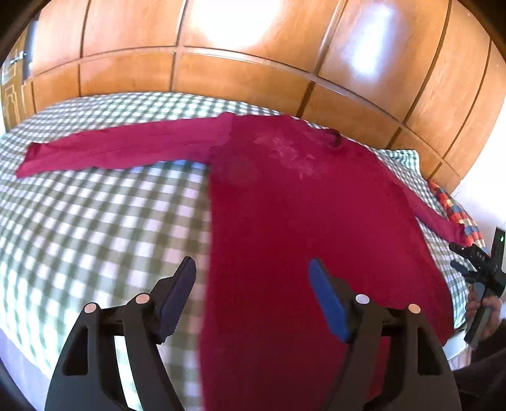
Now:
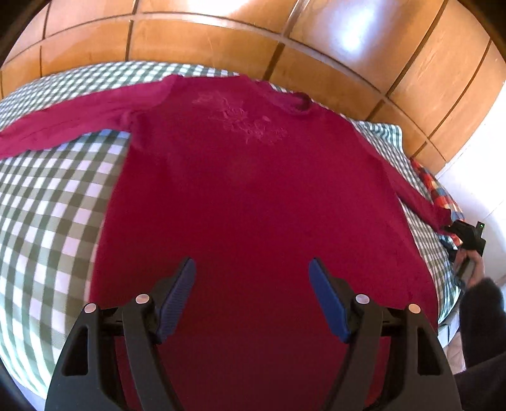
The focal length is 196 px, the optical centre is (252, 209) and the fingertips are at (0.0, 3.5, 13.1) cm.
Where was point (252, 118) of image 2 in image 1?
[301, 157]
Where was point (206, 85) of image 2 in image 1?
[258, 124]
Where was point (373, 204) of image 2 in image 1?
[395, 223]
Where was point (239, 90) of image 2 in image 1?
[286, 131]
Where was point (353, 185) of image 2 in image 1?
[379, 209]
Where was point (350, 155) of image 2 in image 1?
[376, 184]
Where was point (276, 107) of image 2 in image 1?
[316, 145]
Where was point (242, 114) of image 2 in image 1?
[293, 153]
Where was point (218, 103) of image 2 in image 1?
[274, 143]
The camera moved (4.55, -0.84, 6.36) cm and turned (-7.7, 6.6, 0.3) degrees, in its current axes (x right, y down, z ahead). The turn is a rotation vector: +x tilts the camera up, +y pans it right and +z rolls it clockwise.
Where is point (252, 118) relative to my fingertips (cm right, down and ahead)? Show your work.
Same point in image 1: (301, 157)
Lens distortion: too large to triangulate
Estimated depth ≈ 23.5 cm
Right of the camera ≈ 0.0 cm
Down from the camera ≈ -11.8 cm
Offset = (right, down, depth) - fingertips = (0.0, -11.8, 23.5) - (0.0, 3.5, 13.1) = (0.0, -15.3, 10.4) cm
Would the fingertips close on that exact spot? no
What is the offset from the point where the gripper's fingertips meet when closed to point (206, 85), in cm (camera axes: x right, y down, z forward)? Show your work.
Same point in image 1: (258, 124)
Lens distortion: too large to triangulate
Estimated depth ≈ 25.0 cm
Right of the camera ≈ -7.0 cm
Down from the camera ≈ -19.1 cm
Offset = (right, down, depth) - fingertips = (-7.0, -19.1, 25.0) - (0.0, 3.5, 13.1) = (-7.0, -22.6, 11.9) cm
Would the fingertips close on that exact spot? no
